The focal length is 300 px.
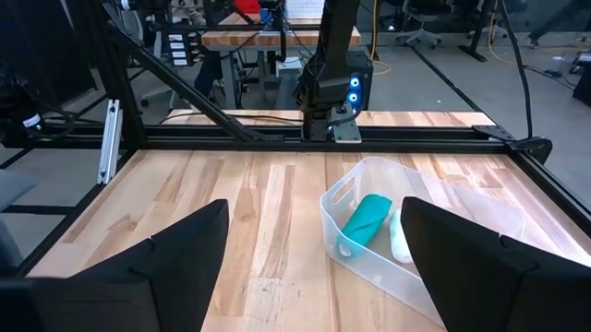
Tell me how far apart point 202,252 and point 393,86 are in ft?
11.02

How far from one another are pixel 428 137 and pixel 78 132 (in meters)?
0.73

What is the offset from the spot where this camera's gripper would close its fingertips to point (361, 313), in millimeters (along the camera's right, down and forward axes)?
(62, 141, 210)

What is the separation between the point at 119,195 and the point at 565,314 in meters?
0.54

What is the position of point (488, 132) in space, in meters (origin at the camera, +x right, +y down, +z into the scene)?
(0.384, -0.063, 0.588)

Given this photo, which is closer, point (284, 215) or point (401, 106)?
point (284, 215)

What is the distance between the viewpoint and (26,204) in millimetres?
1687

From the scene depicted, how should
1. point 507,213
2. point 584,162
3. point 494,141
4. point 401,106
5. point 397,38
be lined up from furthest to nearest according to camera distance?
point 397,38
point 401,106
point 584,162
point 494,141
point 507,213

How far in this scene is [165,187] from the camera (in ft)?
1.64

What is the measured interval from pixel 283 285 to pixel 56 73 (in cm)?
344.3

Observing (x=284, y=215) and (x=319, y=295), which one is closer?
(x=319, y=295)

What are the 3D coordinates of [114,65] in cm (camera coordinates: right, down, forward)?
(-30.2, -16.6, 50.1)

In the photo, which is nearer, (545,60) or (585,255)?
(585,255)

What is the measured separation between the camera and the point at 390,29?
4.60 meters

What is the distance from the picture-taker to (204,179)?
51.6cm

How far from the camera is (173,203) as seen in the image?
0.47 meters

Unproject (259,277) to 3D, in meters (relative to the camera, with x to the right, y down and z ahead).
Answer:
(-0.042, 0.135, 0.357)

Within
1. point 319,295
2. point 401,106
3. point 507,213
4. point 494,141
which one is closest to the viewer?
point 319,295

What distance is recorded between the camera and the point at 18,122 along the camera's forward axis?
22.91 inches

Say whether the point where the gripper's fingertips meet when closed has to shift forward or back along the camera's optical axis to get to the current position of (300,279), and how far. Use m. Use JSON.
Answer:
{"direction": "forward", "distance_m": 0.244}

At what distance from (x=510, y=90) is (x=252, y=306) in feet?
11.85

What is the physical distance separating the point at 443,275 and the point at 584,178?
2.48 m

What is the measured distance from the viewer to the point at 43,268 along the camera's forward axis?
14.55 inches

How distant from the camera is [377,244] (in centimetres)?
39.2

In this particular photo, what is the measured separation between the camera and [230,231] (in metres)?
0.42

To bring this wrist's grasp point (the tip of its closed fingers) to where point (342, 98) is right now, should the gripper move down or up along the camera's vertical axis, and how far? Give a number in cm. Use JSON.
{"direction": "up", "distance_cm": 13.3}

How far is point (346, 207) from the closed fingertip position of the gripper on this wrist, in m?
0.33
